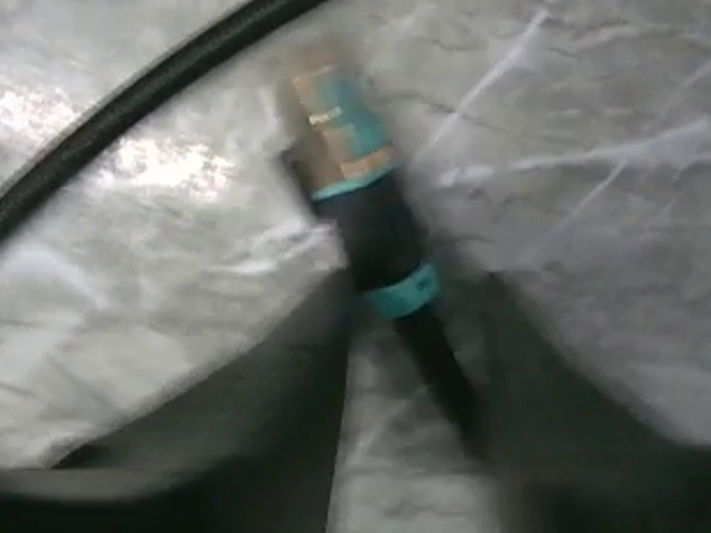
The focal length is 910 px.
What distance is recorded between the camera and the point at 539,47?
136 millimetres

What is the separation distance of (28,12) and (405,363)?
83 mm

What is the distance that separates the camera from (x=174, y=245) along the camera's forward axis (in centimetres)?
15.5

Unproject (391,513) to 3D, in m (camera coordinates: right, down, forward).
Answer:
(0.007, 0.045, 0.170)

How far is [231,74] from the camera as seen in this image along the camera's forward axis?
0.468 feet

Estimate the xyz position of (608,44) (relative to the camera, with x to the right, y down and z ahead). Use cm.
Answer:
(3.9, -3.4, 13.5)

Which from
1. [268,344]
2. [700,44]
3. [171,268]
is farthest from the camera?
[171,268]

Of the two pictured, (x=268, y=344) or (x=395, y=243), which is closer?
(x=268, y=344)

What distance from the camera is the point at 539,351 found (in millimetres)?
105

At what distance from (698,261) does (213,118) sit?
0.08m

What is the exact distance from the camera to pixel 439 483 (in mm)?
167

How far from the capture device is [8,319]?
163 mm

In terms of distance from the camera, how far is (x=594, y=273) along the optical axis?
0.15 meters

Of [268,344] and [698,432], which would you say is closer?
[268,344]

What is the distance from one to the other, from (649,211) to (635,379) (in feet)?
0.10

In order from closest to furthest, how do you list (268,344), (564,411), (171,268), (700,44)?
(564,411) < (268,344) < (700,44) < (171,268)

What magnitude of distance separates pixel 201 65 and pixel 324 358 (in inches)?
2.05

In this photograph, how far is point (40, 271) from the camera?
15.9cm

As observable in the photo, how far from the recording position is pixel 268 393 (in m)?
0.10

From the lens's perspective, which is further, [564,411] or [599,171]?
[599,171]

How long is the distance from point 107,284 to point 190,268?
15 millimetres

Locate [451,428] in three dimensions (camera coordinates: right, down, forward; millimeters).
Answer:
(17, 28, 162)

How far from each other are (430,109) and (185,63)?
3.8 centimetres
